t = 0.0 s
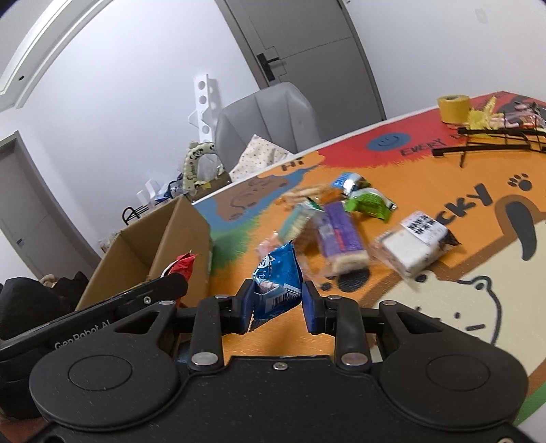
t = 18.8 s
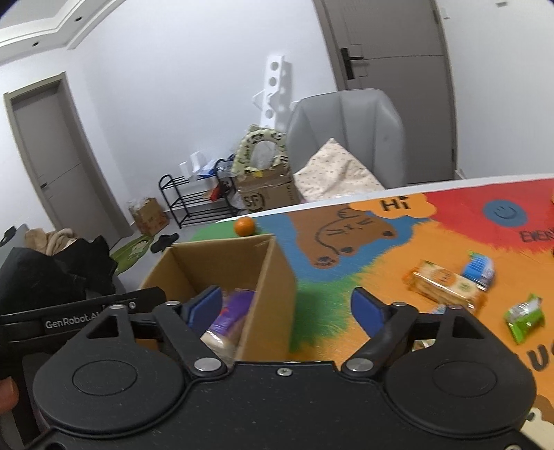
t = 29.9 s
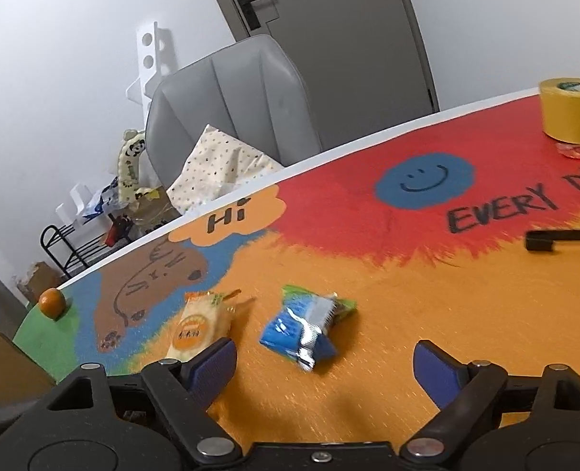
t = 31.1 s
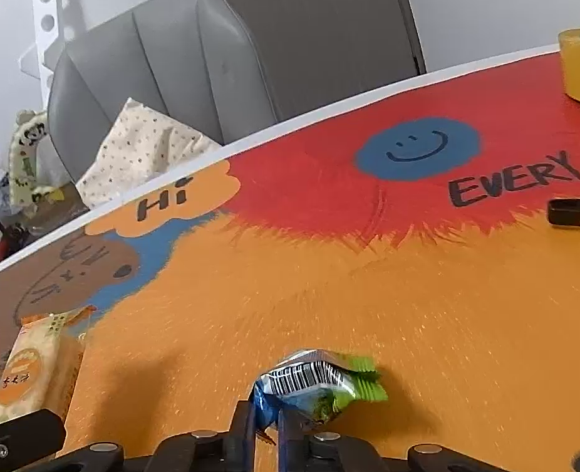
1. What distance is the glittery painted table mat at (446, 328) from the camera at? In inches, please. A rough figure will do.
Approx. 8 in
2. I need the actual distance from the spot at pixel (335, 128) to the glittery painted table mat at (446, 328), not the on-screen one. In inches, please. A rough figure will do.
Approx. 10 in
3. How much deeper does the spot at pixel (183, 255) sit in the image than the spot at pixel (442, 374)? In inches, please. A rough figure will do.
Approx. 6 in
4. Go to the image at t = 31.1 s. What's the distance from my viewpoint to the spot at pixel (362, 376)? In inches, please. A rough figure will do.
Approx. 6 in
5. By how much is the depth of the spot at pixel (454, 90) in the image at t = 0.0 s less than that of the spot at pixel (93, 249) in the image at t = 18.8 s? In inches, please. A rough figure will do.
13 in
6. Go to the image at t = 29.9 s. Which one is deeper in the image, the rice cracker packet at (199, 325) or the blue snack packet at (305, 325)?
The rice cracker packet
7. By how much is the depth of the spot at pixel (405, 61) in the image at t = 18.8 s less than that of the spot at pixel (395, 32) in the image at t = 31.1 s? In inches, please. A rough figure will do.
16 in
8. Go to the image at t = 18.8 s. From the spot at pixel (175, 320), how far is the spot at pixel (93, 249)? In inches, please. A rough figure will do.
Approx. 59 in
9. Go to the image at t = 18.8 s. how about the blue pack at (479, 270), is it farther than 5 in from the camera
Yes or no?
Yes
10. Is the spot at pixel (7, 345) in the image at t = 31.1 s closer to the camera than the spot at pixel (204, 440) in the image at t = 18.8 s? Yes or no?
No
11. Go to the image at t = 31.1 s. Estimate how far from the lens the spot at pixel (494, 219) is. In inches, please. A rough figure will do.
Approx. 10 in
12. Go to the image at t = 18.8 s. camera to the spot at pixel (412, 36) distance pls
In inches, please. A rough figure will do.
Approx. 49 in
